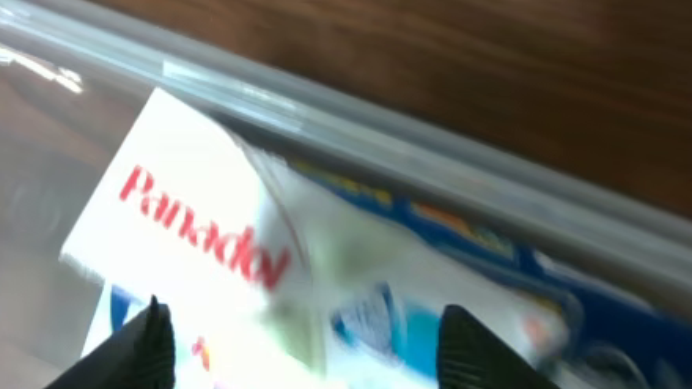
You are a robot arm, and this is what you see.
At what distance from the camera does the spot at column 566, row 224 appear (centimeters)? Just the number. 18
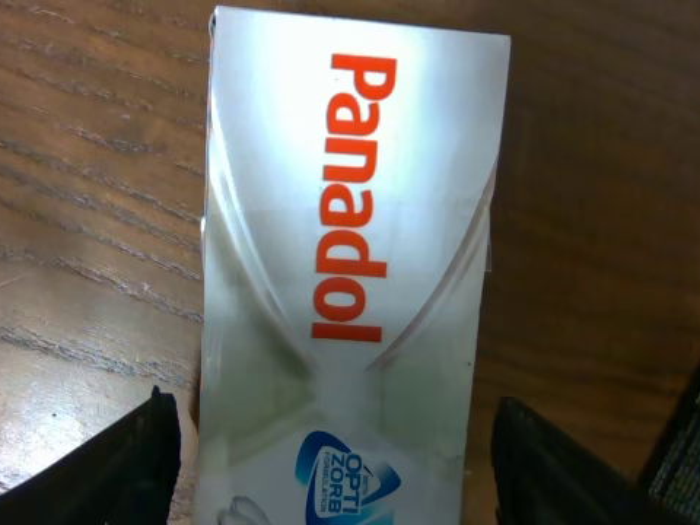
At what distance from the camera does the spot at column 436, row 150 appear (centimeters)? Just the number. 8
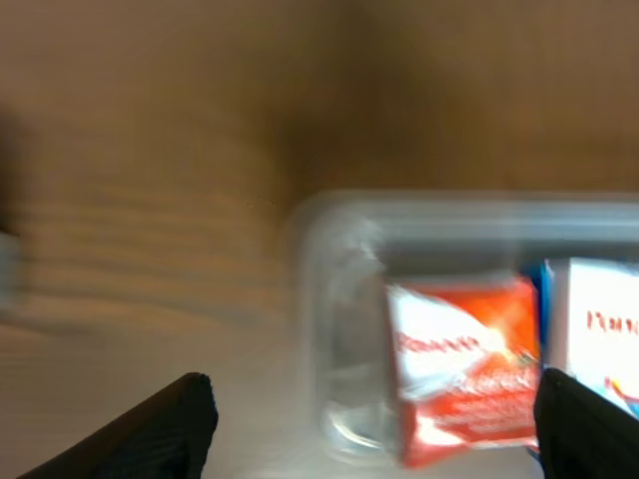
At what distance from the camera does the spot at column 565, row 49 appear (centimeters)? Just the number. 25
